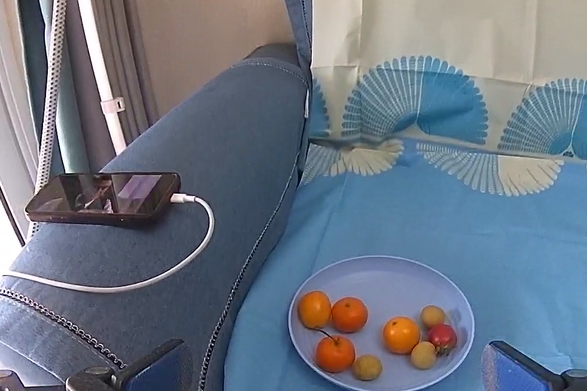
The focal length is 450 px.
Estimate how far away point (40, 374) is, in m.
0.260
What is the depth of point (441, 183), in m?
0.719
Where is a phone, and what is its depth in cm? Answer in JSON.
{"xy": [114, 197], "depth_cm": 38.6}
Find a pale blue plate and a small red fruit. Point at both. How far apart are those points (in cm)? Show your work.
Pale blue plate: at (394, 286), depth ~ 52.4 cm
Small red fruit: at (440, 335), depth ~ 44.7 cm
Difference in the image plane ~ 5.9 cm
Depth difference = 52.4 - 44.7 = 7.7 cm
Total distance = sqrt(difference in the image plane**2 + depth difference**2) = sqrt(5.9**2 + 7.7**2) = 9.7 cm
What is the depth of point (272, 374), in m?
0.422
